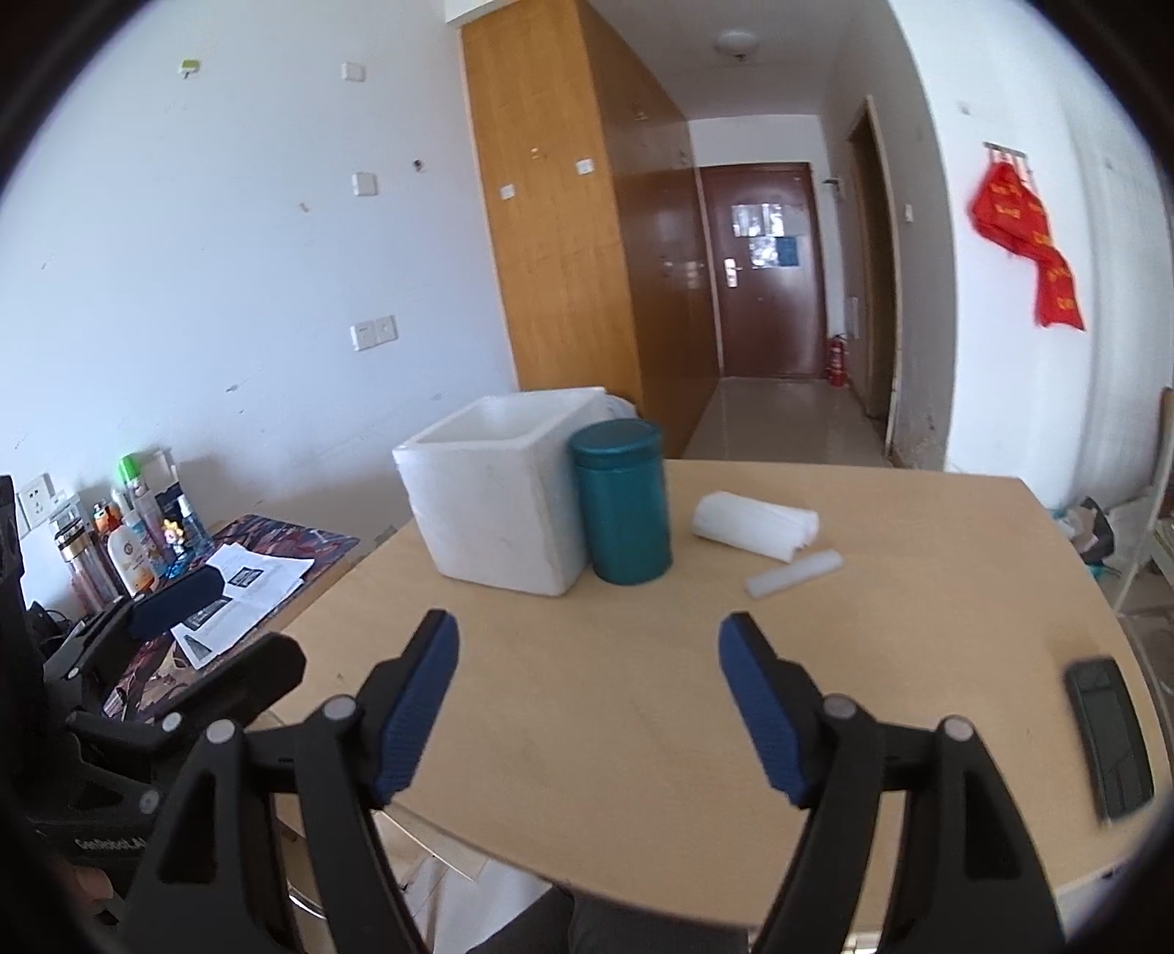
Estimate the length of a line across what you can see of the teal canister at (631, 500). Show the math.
Physical size ≈ 8.3 cm
Endpoints: (578, 506), (666, 497)
Apparent size = √((666 - 578)² + (506 - 497)²) = 88 px
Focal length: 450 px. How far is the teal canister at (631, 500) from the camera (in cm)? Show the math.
Depth = focal length × physical size / apparent size = 450 × 8.3 / 88 = 42.4 cm
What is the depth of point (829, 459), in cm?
225.6
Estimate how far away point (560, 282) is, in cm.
170.5
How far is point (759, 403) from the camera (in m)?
3.239
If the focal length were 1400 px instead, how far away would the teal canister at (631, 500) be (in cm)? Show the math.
Depth = focal length × physical size / apparent size = 1400 × 8.3 / 88 = 132.0 cm
